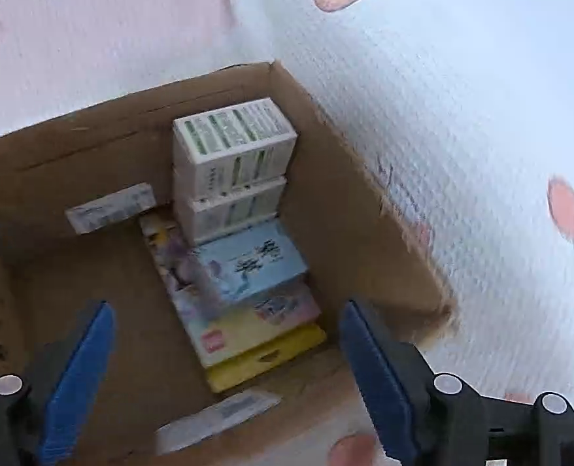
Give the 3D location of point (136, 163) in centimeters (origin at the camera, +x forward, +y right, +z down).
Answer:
(34.7, -13.7, -6.4)

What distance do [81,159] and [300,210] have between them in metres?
0.205

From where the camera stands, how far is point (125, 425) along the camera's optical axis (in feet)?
1.177

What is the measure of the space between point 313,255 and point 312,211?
1.87 inches

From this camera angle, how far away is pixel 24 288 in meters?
0.363

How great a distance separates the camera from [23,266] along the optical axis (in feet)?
1.216

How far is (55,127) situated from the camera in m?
0.263

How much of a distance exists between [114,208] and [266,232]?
0.518 ft

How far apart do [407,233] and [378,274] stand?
51 mm

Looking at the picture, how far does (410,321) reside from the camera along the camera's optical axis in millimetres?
296

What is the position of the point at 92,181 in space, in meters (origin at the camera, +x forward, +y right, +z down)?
(0.334, -0.176, -0.045)

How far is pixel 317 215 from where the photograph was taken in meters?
0.360

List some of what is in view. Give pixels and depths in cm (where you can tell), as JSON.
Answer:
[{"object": "yellow box", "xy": [265, 357]}, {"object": "white strip pack", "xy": [112, 208], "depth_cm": 37.7}]

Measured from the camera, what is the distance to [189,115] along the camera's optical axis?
0.336 metres

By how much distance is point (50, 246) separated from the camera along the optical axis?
0.371 m
